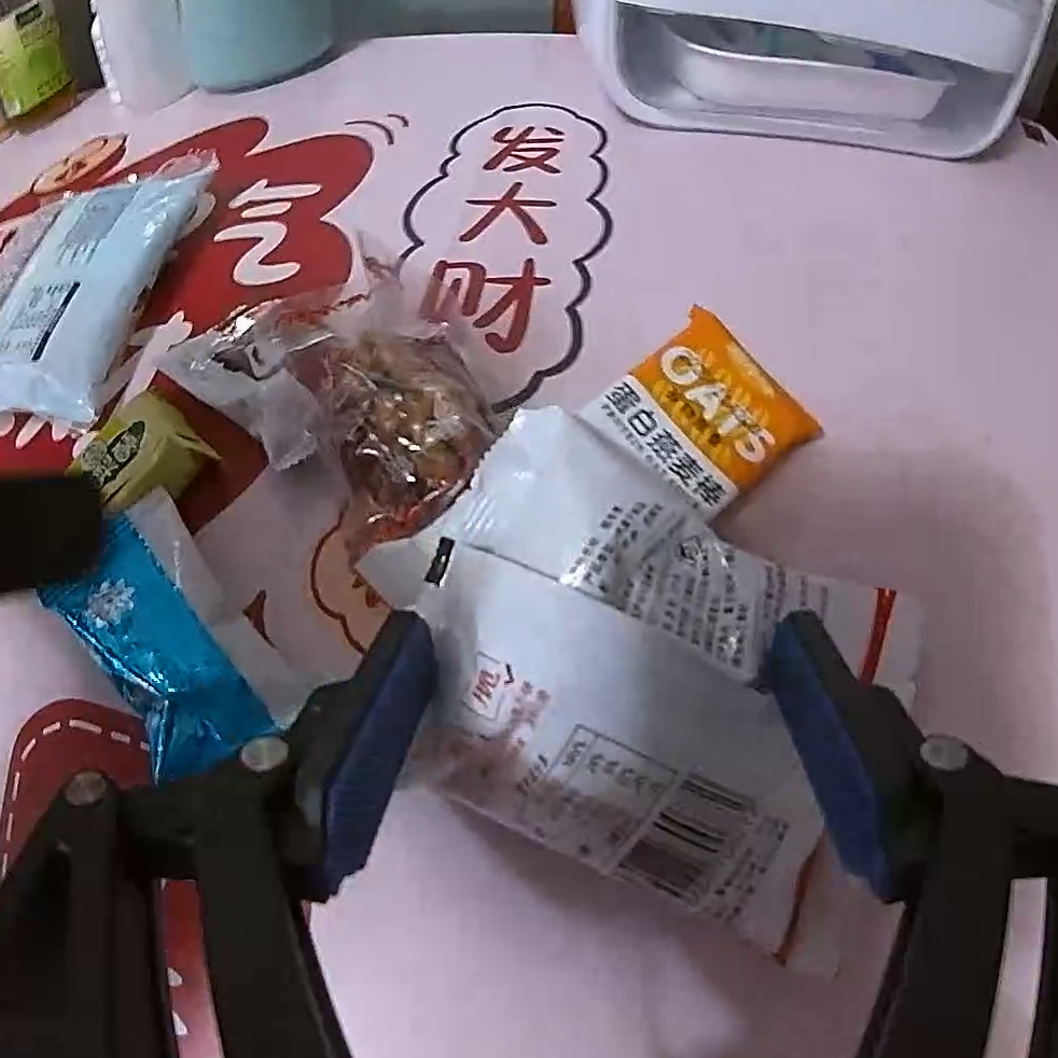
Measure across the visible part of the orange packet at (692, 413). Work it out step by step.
True span ≈ 4.4 cm
Edges: (642, 360), (758, 481)
Apparent span = √((758 - 642)² + (481 - 360)²) = 168 px
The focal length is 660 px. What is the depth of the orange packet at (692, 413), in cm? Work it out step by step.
Distance from the camera = focal length · true span / apparent span = 660 · 4.4 / 168 = 17.3 cm
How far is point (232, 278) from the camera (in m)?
0.23
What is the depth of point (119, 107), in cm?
36.9
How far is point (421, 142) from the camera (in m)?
0.30
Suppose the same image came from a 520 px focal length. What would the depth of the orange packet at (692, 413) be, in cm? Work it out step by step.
Distance from the camera = focal length · true span / apparent span = 520 · 4.4 / 168 = 13.6 cm
